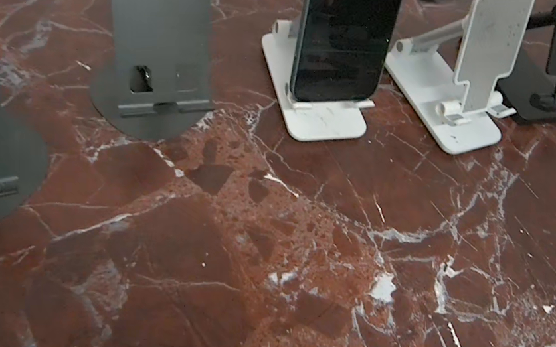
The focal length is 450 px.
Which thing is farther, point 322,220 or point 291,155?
point 291,155

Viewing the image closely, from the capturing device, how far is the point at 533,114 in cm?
41.0

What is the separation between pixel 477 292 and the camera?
304 millimetres

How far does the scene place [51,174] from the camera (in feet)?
0.906

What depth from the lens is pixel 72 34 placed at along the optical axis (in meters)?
0.341

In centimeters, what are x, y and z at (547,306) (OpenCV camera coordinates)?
(18.4, 8.4, 31.1)

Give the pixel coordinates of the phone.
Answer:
(343, 12)

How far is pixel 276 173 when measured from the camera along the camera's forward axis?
317mm

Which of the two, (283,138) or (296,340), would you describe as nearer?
(296,340)

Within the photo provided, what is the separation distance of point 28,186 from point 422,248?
10.02 inches

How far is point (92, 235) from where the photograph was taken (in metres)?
0.263

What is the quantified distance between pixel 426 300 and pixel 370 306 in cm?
4.0

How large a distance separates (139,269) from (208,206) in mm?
55

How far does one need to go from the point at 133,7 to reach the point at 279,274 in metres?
0.172

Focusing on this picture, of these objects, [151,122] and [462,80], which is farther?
[462,80]

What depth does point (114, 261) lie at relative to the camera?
0.259m

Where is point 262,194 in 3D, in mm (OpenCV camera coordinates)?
(-11, 12, 305)

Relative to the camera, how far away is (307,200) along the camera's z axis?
311 millimetres
